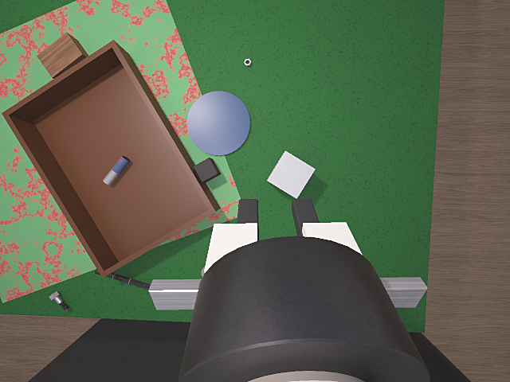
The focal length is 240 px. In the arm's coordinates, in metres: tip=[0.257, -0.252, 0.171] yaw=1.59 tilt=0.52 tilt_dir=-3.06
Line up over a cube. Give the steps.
Cube: pixel (291, 174)
Going straight down, the gripper lands at: (268, 188)
Offset right in the image: about 0.030 m
Offset up in the image: about 0.021 m
Image right, in the arm's axes = (cos(yaw), sin(yaw)) = (cos(1.59), sin(1.59)) = (-0.019, 1.000)
Image up, in the arm's axes = (-sin(yaw), cos(yaw)) = (-1.000, -0.019)
Move = offset right * image right + offset up * image up = 0.030 * (-0.019, 1.000) + 0.021 * (-1.000, -0.019) = (-0.022, 0.030) m
New position = tip + move = (0.257, -0.252) + (-0.022, 0.030) = (0.235, -0.222) m
Distance to move = sqrt((-0.022)^2 + 0.030^2) = 0.037 m
Lined up already (within 0.02 m)? 0.037 >= 0.02, so no
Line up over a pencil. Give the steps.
Pencil: pixel (127, 280)
Going straight down, the gripper lands at: (268, 188)
Offset right in the image: about -0.232 m
Offset up in the image: about -0.146 m
Image right, in the arm's axes = (cos(yaw), sin(yaw)) = (cos(1.59), sin(1.59)) = (-0.019, 1.000)
Image up, in the arm's axes = (-sin(yaw), cos(yaw)) = (-1.000, -0.019)
Move = offset right * image right + offset up * image up = -0.232 * (-0.019, 1.000) + (-0.146) * (-1.000, -0.019) = (0.150, -0.229) m
New position = tip + move = (0.257, -0.252) + (0.150, -0.229) = (0.407, -0.481) m
Distance to move = sqrt(0.150^2 + (-0.229)^2) = 0.274 m
Lined up already (within 0.02 m)? 0.274 >= 0.02, so no
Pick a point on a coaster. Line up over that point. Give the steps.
Coaster: pixel (218, 123)
Going straight down, the gripper lands at: (268, 188)
Offset right in the image: about -0.077 m
Offset up in the image: about 0.103 m
Image right, in the arm's axes = (cos(yaw), sin(yaw)) = (cos(1.59), sin(1.59)) = (-0.019, 1.000)
Image up, in the arm's axes = (-sin(yaw), cos(yaw)) = (-1.000, -0.019)
Move = offset right * image right + offset up * image up = -0.077 * (-0.019, 1.000) + 0.103 * (-1.000, -0.019) = (-0.102, -0.079) m
New position = tip + move = (0.257, -0.252) + (-0.102, -0.079) = (0.155, -0.331) m
Distance to move = sqrt((-0.102)^2 + (-0.079)^2) = 0.129 m
Lined up already (within 0.02 m)? 0.129 >= 0.02, so no
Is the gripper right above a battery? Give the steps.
Battery: pixel (116, 170)
Going straight down, the gripper lands at: (268, 188)
Offset right in the image: about -0.236 m
Offset up in the image: about 0.033 m
Image right, in the arm's axes = (cos(yaw), sin(yaw)) = (cos(1.59), sin(1.59)) = (-0.019, 1.000)
Image up, in the arm's axes = (-sin(yaw), cos(yaw)) = (-1.000, -0.019)
Move = offset right * image right + offset up * image up = -0.236 * (-0.019, 1.000) + 0.033 * (-1.000, -0.019) = (-0.029, -0.237) m
New position = tip + move = (0.257, -0.252) + (-0.029, -0.237) = (0.228, -0.489) m
Distance to move = sqrt((-0.029)^2 + (-0.237)^2) = 0.239 m
Lined up (within 0.02 m)? 0.239 >= 0.02, so no
